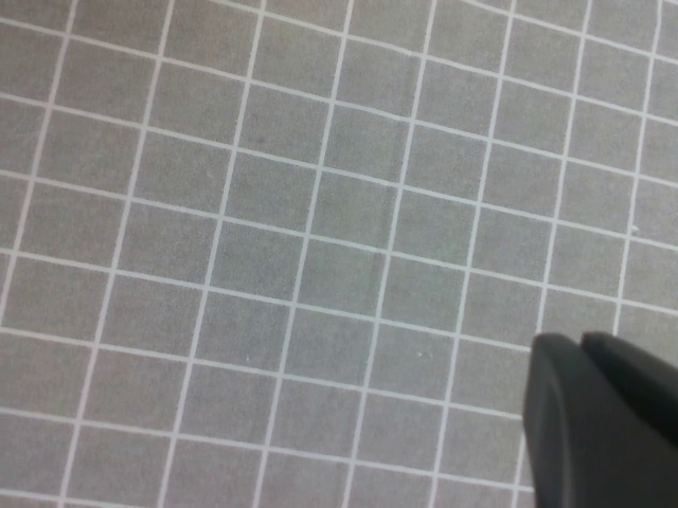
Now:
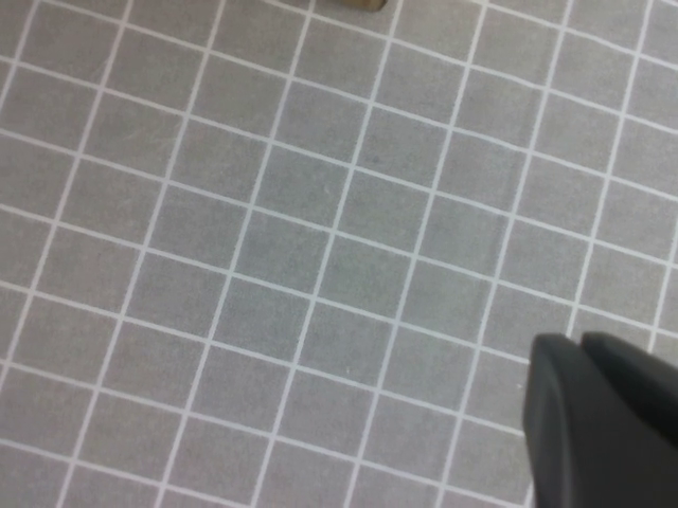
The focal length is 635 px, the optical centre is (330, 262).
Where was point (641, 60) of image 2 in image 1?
[515, 20]
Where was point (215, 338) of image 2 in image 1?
[103, 340]
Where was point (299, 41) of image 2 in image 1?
[164, 19]
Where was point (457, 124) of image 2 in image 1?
[338, 97]
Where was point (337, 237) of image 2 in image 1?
[225, 223]
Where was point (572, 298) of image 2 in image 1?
[464, 263]
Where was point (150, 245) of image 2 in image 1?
[21, 248]
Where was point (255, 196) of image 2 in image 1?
[133, 187]
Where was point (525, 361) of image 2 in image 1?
[425, 329]
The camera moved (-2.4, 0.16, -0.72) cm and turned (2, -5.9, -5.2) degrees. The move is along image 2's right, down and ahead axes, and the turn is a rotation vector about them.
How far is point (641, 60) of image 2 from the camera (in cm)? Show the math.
In image 1: (515, 20)
Lens distortion: small
Corrected for the turn = (515, 20) rotated by (-2, 5.9, 5.2) degrees = (607, 58)
Shift in x = 607 - 641 = -34 px
Pixels from centre = 607 - 330 = 277 px
Depth = (focal length * move right - pixels from centre * move ahead) / shift = (635 * (-2.4) - 277 * (-0.72)) / (-34) = (-1524 - (-199.44)) / (-34) = -1324.56 / (-34) = 39.0 cm
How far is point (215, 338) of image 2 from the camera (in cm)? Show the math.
In image 1: (103, 340)
Lens distortion: small
Corrected for the turn = (103, 340) rotated by (-2, 5.9, 5.2) degrees = (167, 342)
Shift in x = 167 - 215 = -48 px
Pixels from centre = 167 - 330 = -163 px
Depth = (focal length * move right - pixels from centre * move ahead) / shift = (635 * (-2.4) - (-163) * (-0.72)) / (-48) = (-1524 - 117.36) / (-48) = -1641.36 / (-48) = 34.2 cm
